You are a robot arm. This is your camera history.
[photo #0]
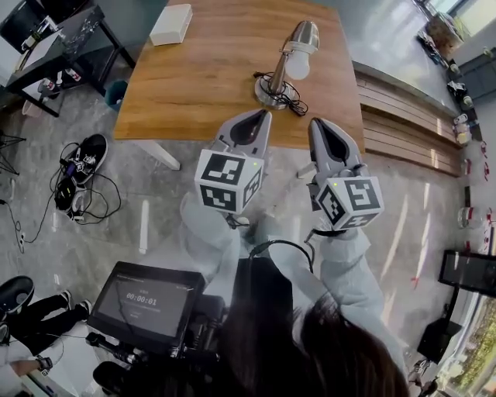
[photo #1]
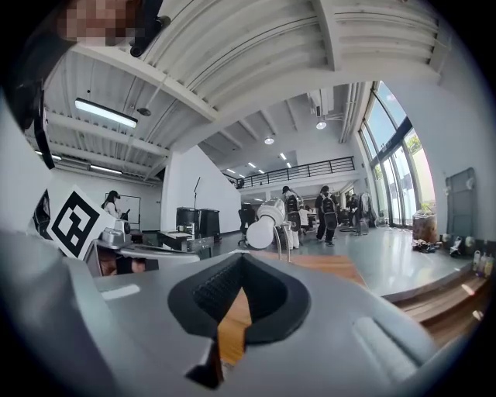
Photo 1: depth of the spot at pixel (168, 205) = 8 feet.
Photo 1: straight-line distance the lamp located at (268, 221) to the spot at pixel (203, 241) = 5 feet.
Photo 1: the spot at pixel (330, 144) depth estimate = 19 feet.
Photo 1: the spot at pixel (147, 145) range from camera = 8 feet.
